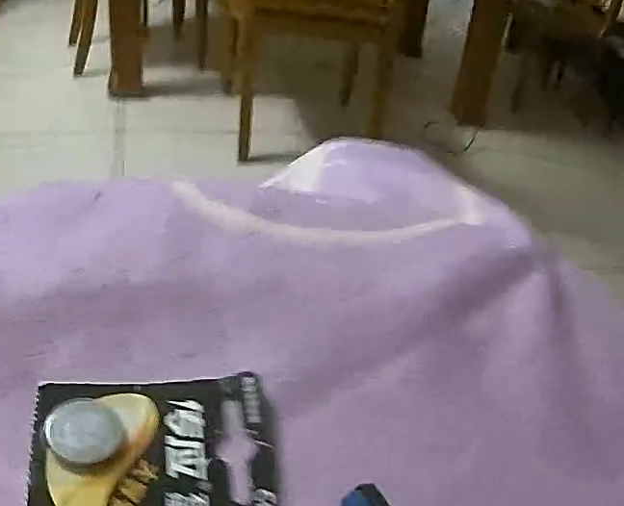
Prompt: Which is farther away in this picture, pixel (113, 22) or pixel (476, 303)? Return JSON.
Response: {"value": "pixel (113, 22)"}

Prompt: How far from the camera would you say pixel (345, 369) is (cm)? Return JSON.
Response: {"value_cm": 18}

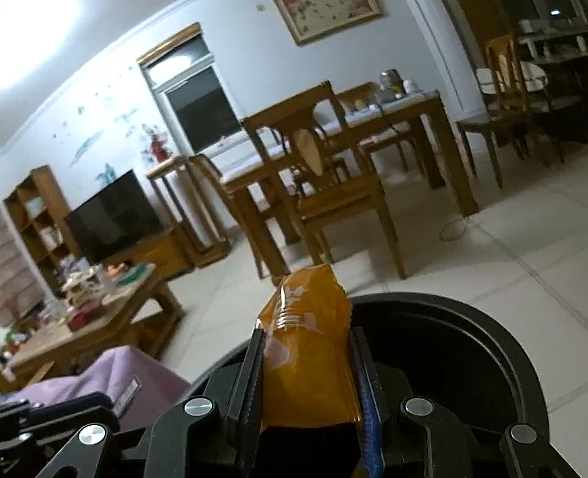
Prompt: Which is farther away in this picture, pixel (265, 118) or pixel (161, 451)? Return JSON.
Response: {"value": "pixel (265, 118)"}

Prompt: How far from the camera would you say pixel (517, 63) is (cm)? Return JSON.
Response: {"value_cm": 184}

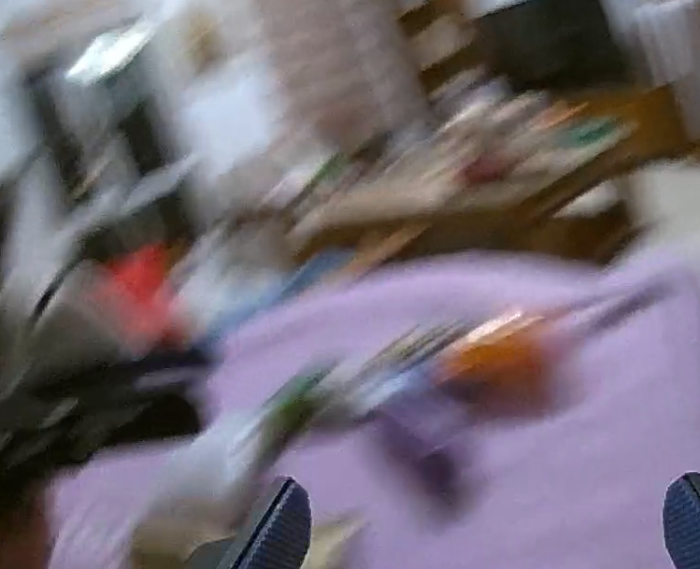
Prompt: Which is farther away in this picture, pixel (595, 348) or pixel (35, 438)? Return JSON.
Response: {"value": "pixel (595, 348)"}

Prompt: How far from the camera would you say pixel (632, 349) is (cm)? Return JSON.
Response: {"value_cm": 30}

